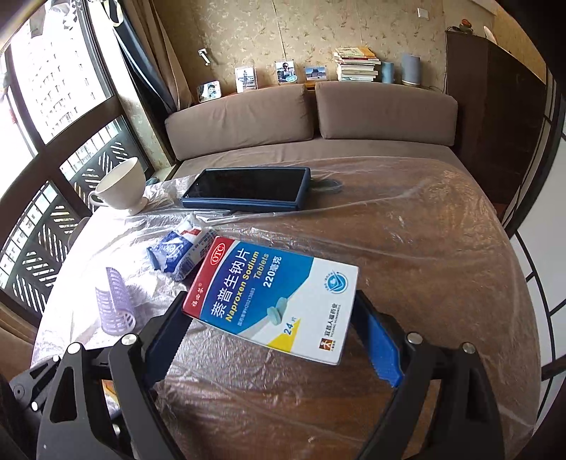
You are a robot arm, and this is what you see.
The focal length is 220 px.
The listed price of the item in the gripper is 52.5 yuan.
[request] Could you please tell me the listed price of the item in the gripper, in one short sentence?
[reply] The listed price is 52.5 yuan.
[request] Taking depth into account, what's the distance between the tablet box at (272,297) and the point at (443,186)? Tell me briefly.
[reply] About 26.7 cm apart.
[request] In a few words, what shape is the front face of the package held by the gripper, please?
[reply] Rectangular
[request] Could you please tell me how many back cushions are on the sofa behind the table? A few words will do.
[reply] Two back cushions
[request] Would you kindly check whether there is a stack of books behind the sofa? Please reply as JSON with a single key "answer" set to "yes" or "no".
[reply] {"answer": "yes"}
[request] Give me the range from the camera to the tablet box at (272,297). Answer in a sentence.
[reply] The tablet box at (272,297) sits about 9.4 cm away.
[request] Roughly how far is the point at (367,144) from the point at (208,258) in the actual scene? Answer in a sentence.
[reply] They're about 127.0 cm apart.
